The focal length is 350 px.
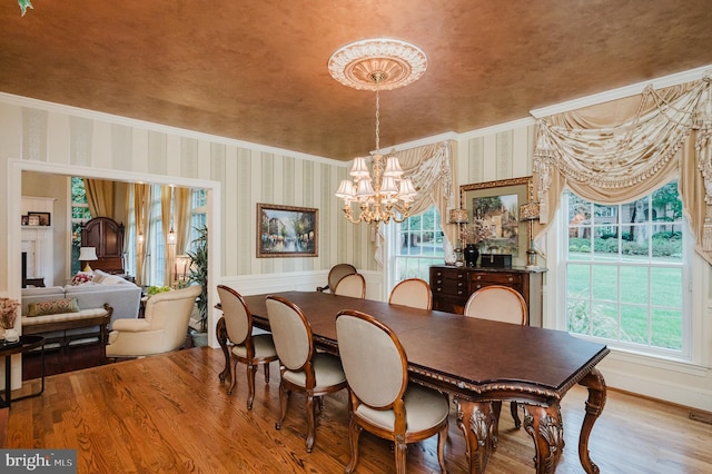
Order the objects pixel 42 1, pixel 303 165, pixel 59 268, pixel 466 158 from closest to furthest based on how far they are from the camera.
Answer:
pixel 42 1 < pixel 466 158 < pixel 303 165 < pixel 59 268

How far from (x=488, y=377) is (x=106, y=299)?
17.7 ft

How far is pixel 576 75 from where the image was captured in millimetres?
2826

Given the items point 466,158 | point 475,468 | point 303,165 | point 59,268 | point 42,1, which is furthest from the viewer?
point 59,268

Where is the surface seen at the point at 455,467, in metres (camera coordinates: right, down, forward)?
(0.60, 1.39, 2.10)

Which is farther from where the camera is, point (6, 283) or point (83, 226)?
point (83, 226)

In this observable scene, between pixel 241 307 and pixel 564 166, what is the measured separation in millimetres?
3304

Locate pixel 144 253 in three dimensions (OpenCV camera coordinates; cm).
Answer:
(-544, 41, 898)

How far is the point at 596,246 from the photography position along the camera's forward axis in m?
3.48

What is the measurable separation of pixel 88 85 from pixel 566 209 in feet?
15.4

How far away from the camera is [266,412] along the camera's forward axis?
9.21 feet

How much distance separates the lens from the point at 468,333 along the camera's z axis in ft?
7.35

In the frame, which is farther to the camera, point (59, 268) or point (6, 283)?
point (59, 268)

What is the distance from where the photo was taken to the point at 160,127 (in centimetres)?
409

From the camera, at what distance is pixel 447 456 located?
2.21 meters

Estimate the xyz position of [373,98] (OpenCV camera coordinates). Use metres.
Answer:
(0.16, -1.30, 3.27)

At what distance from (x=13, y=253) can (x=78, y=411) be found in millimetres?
1681

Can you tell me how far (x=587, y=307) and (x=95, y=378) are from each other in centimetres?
495

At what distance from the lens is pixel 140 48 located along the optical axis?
2436mm

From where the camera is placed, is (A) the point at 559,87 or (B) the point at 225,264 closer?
(A) the point at 559,87

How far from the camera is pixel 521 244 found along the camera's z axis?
3.86m

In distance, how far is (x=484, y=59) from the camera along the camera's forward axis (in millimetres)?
2574

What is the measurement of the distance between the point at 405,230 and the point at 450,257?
3.28 ft
